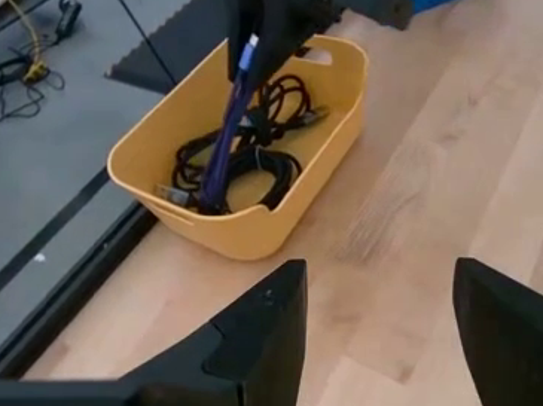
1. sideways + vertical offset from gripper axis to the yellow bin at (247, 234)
To line the gripper up with the yellow bin at (247, 234) in its own frame, it should move 73 mm to the left and 82 mm down.
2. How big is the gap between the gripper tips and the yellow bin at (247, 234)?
The distance separating the yellow bin at (247, 234) from the fingertips is 242 mm.
